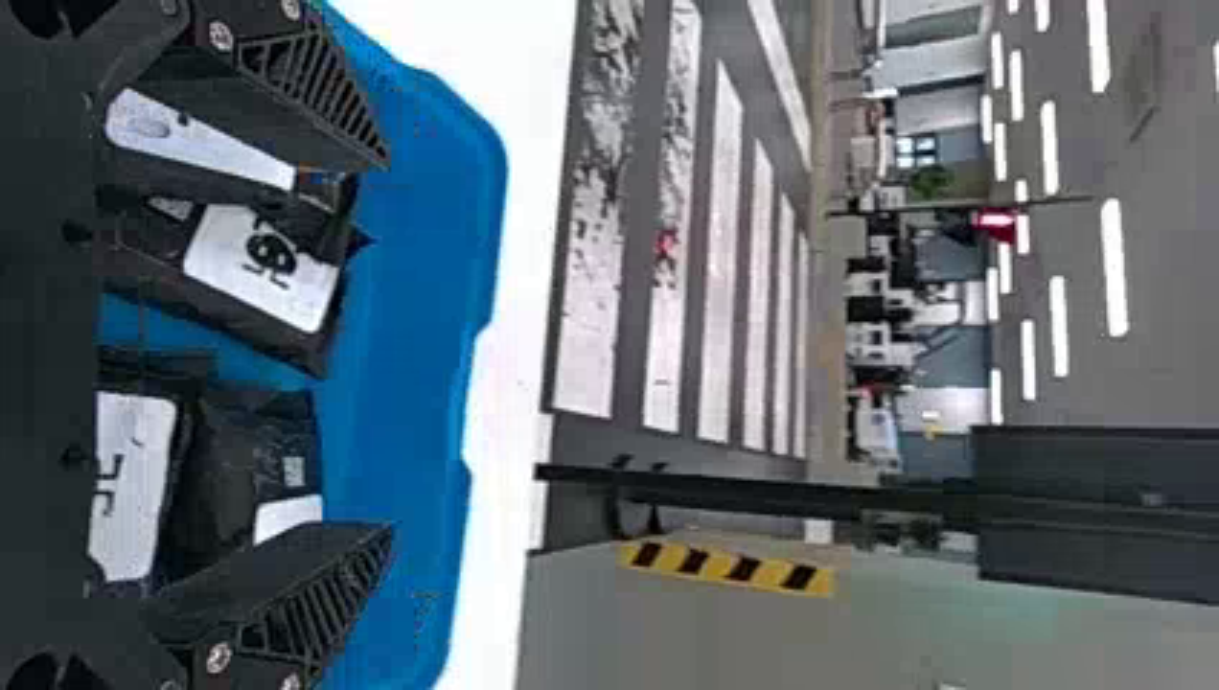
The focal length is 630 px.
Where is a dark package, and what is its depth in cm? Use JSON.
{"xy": [251, 470], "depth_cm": 26.0}
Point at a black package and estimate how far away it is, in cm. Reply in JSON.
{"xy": [234, 265], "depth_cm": 27.2}
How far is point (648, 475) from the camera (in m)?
1.582
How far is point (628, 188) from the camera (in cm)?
249.1
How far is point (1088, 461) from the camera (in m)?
1.290
